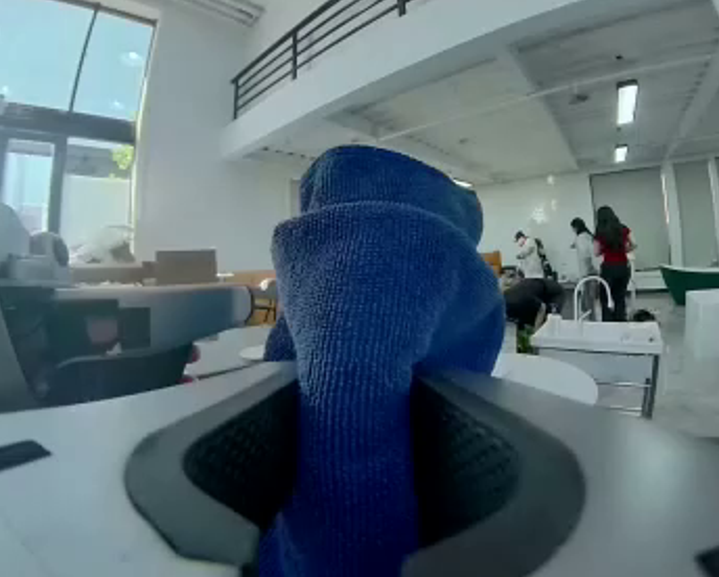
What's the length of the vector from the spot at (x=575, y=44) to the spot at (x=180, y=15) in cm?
511 cm
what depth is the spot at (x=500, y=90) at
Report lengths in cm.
264 cm
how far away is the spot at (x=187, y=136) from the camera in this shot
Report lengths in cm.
365 cm
